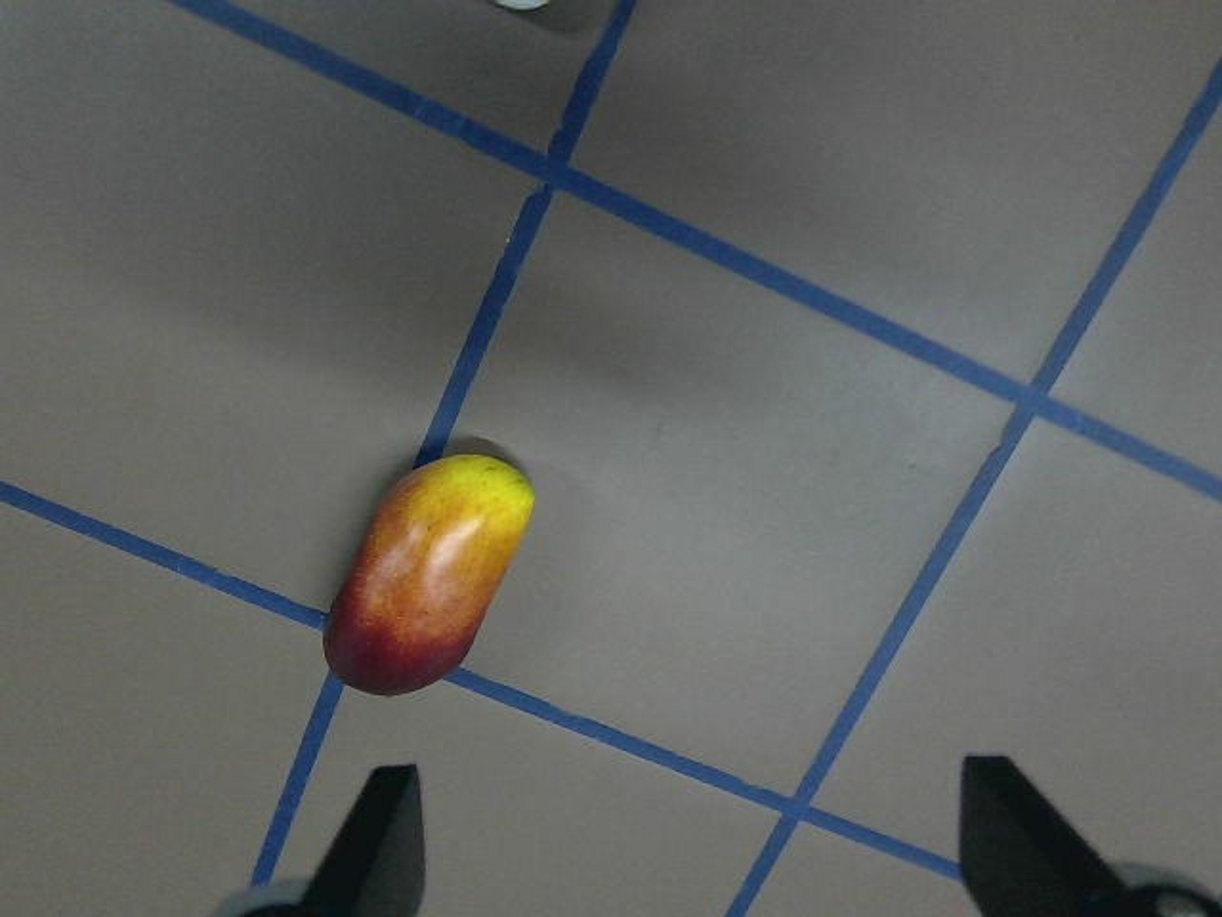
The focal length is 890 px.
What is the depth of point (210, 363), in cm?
37.0
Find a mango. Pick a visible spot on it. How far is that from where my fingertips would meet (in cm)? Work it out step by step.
Where the fingertips would meet: pixel (685, 779), depth ≈ 16.0 cm
Mango: pixel (447, 530), depth ≈ 35.7 cm
Forward = object depth − fingertip depth = 35.7 − 16.0 = 19.7 cm
Right of the fingertips ≈ -8.0 cm
Down from the fingertips ≈ -3.0 cm
Distance = √(forward² + right² + down²) = √(19.7² + (-8.0)² + (-3.0)²) = 21.5 cm
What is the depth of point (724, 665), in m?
0.41
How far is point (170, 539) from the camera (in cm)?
39.0
